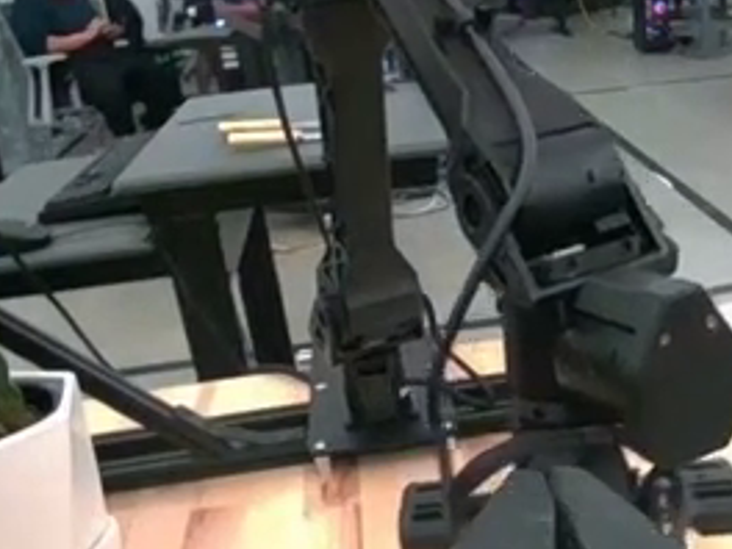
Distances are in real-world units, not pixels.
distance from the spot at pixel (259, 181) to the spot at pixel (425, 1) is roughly 0.711 m
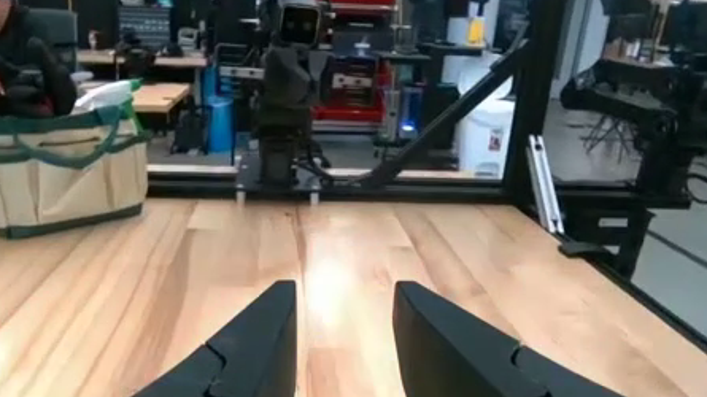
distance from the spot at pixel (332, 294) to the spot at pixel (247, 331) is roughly 0.427 m
